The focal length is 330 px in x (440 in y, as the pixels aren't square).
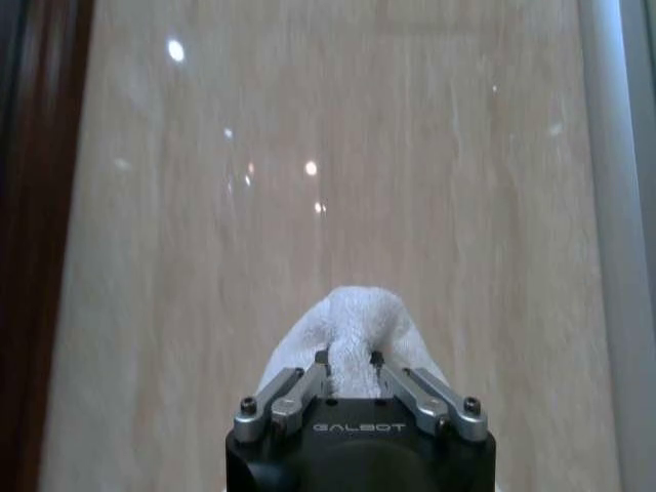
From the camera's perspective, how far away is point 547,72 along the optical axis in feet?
1.011

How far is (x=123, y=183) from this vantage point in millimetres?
308

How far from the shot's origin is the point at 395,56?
0.316 m

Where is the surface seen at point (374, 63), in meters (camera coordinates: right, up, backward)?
(0.042, 0.137, -0.316)

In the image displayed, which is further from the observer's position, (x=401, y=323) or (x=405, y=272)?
(x=405, y=272)

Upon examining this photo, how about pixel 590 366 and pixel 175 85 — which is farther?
pixel 175 85

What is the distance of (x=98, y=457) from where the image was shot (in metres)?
0.281

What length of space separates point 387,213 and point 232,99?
169 mm

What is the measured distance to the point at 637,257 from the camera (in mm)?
266

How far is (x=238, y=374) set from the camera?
287mm

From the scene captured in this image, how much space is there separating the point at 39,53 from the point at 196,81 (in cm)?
13.6

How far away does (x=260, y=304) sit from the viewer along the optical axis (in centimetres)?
29.4

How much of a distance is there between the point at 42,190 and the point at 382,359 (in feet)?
1.024

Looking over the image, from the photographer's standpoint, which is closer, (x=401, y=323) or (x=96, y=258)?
(x=401, y=323)

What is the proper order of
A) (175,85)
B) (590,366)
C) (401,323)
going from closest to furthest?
(401,323)
(590,366)
(175,85)

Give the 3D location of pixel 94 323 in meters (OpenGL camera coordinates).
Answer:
(-0.212, -0.047, -0.294)

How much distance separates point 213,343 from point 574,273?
32.0 centimetres

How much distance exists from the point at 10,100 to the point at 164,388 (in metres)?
0.236

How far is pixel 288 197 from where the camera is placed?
304mm

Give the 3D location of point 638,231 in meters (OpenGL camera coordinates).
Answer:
(0.249, 0.014, -0.266)

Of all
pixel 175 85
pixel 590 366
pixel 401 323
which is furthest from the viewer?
pixel 175 85

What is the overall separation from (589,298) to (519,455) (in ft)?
0.390

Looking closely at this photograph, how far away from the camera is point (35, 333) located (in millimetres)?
276
